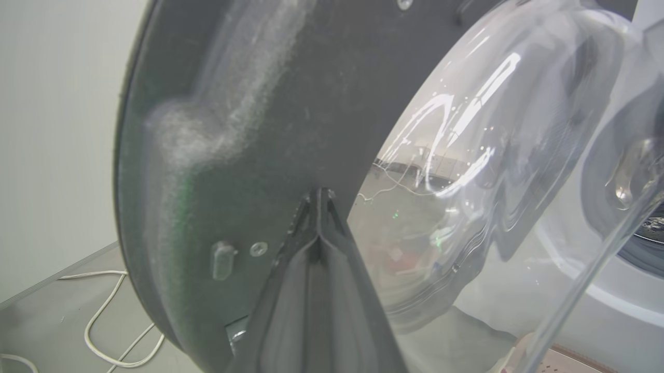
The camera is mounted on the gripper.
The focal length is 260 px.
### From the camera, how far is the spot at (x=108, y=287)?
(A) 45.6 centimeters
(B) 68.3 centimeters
B

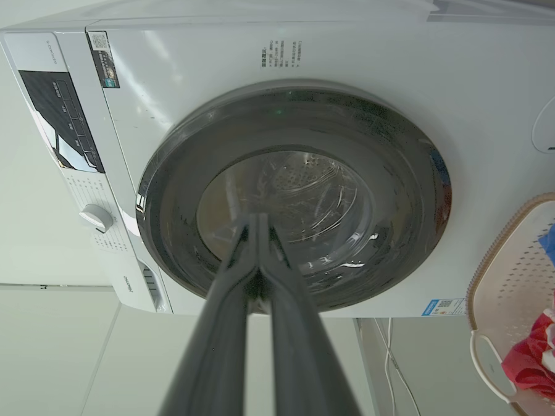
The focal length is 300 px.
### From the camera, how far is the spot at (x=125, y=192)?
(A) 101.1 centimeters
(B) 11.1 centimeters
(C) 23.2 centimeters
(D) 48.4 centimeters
D

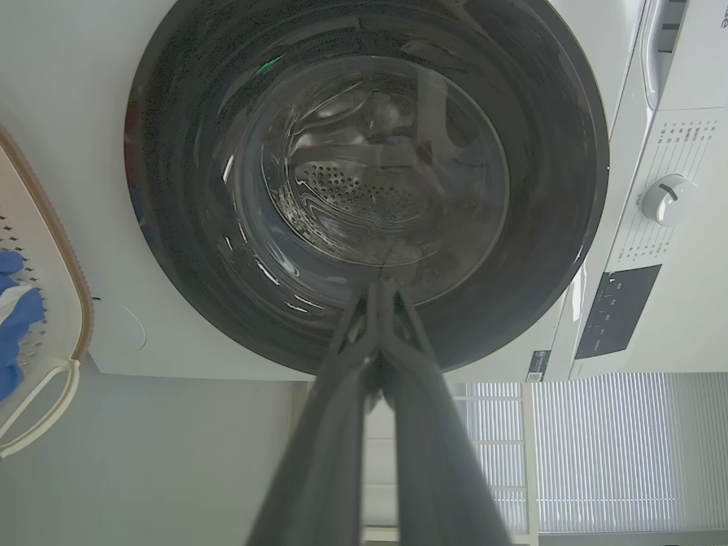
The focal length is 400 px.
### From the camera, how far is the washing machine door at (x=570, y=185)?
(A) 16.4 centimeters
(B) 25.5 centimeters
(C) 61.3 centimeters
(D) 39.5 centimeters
D

